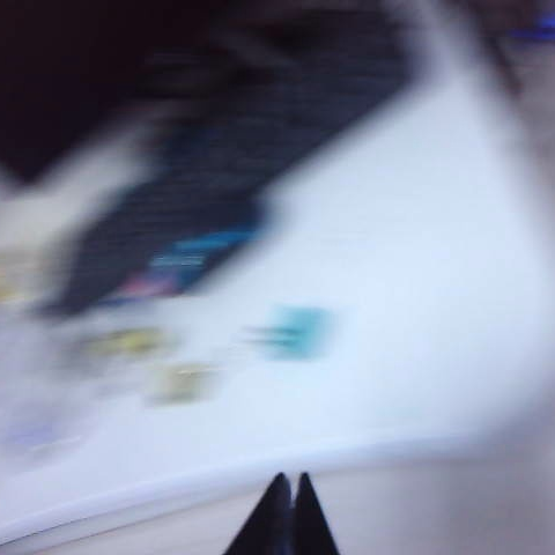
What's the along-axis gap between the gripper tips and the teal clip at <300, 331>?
15.6 centimetres.

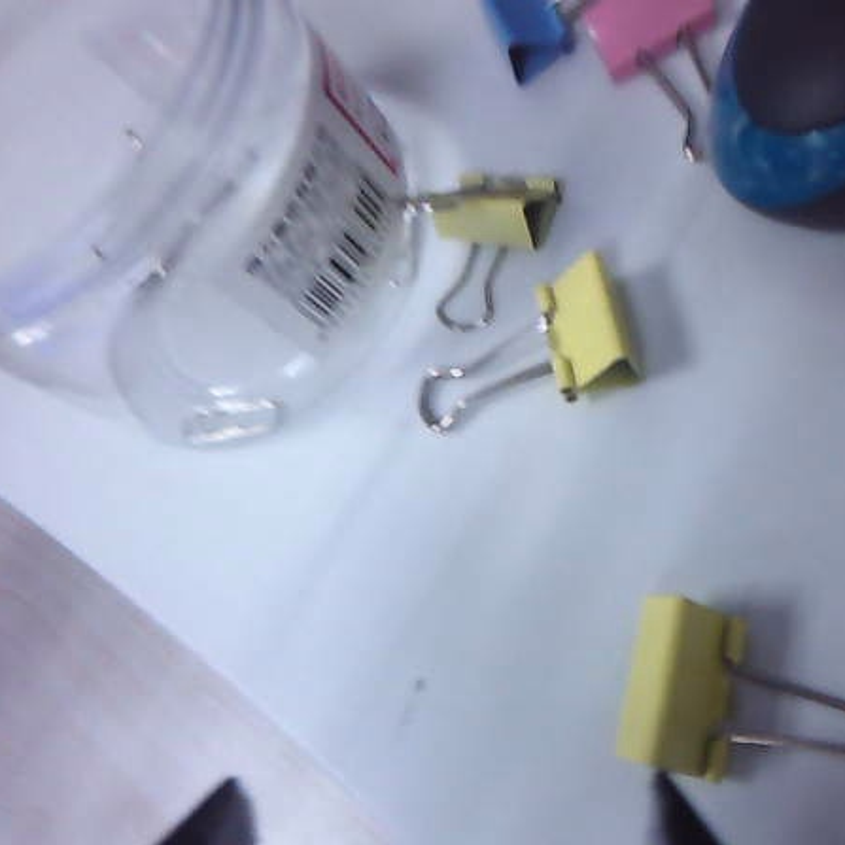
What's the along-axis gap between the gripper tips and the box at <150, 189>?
8.9 centimetres.

